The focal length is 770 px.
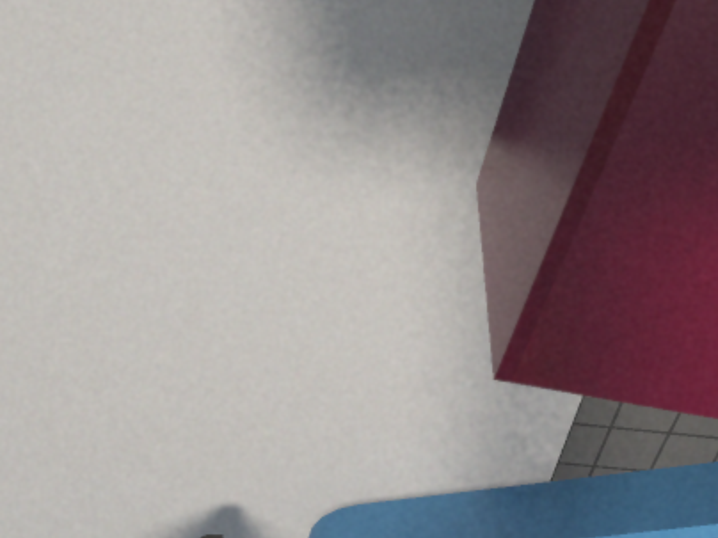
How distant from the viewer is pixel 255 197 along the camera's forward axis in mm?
106

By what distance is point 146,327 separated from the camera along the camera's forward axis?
0.397 ft

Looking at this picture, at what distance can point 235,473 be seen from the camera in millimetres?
141

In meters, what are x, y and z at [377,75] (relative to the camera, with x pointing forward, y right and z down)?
(0.094, 0.002, -0.023)

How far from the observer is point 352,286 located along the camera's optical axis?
113mm

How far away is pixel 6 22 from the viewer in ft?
0.310

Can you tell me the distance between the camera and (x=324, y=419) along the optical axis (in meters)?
0.131

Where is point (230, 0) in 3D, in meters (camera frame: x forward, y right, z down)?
(0.091, -0.014, -0.030)

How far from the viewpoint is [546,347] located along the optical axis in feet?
0.216

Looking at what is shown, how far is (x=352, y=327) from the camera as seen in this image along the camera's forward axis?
118mm

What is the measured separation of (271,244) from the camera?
4.33 inches
